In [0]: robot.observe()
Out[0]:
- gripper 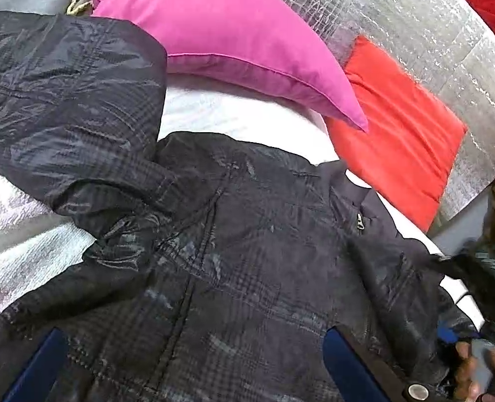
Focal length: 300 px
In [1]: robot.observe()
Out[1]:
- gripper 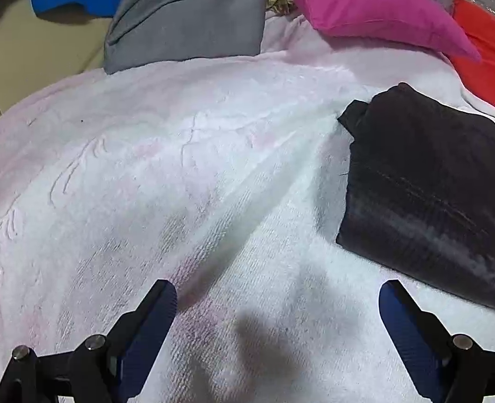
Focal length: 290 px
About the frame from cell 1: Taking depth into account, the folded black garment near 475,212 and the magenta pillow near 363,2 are 34.2 cm apart.
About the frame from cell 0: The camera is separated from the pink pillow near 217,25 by 26.1 cm.
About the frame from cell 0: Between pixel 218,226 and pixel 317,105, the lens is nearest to pixel 218,226.
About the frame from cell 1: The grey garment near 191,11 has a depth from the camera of 37.8 cm.
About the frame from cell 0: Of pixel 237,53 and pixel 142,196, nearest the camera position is pixel 142,196.
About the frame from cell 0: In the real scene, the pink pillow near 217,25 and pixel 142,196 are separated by 19.6 cm, point to point.
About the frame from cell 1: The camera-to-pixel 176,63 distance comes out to 36.2 cm.
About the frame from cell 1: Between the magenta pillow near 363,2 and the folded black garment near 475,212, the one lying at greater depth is the magenta pillow.
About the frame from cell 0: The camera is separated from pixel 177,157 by 26.9 cm.
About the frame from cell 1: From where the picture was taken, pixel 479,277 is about 12.1 cm away.
